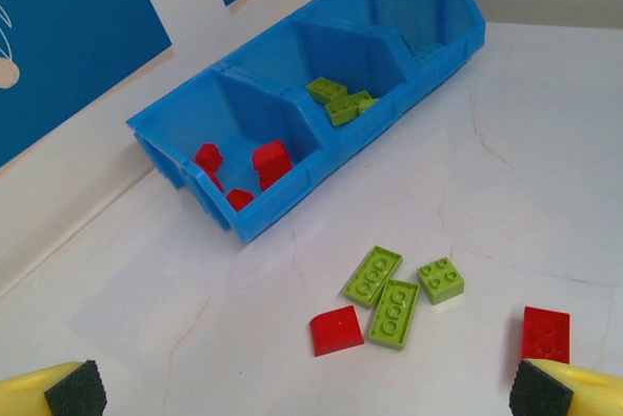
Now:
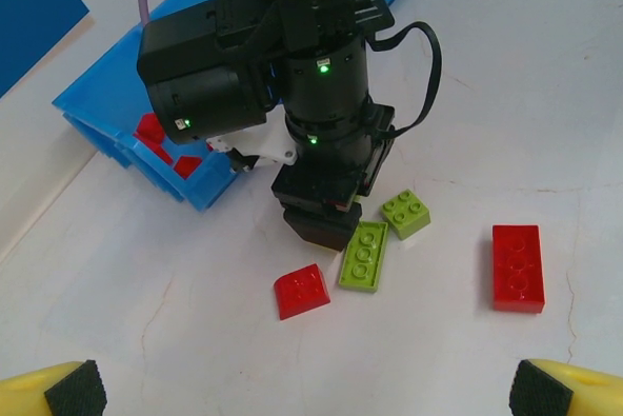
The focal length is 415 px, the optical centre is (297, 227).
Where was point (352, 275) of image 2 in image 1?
[381, 330]
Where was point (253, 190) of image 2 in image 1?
[296, 232]
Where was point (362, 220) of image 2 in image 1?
[395, 279]
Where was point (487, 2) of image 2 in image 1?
[540, 93]
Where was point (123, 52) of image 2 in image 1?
[197, 85]
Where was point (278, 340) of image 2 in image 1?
[302, 380]
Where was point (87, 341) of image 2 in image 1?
[116, 348]
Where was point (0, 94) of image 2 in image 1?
[80, 106]
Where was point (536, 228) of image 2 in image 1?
[567, 316]
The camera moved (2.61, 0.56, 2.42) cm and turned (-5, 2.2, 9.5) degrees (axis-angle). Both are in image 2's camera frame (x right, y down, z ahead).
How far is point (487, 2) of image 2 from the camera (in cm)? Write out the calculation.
In image 1: (540, 93)
Lens distortion: small
Corrected for the turn = (540, 93) rotated by (5, -2.2, -9.5) degrees = (499, 17)
Parallax in y = 17 - 2 = 15 px
Pixels from centre = 17 - 227 = -210 px
Depth = (focal length × move down - pixels from centre × move ahead) / parallax = (415 × 0.56 - (-210) × 2.42) / 15 = (232.4 - (-508.2)) / 15 = 740.6 / 15 = 49.4 cm
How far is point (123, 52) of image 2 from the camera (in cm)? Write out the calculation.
In image 1: (197, 85)
Lens distortion: small
Corrected for the turn = (197, 85) rotated by (5, -2.2, -9.5) degrees = (150, 62)
Parallax in x = 150 - 123 = 27 px
Pixels from centre = 150 - 297 = -147 px
Depth = (focal length × move right - pixels from centre × move ahead) / parallax = (415 × 2.61 - (-147) × 2.42) / 27 = (1083.15 - (-355.74)) / 27 = 1438.89 / 27 = 53.3 cm
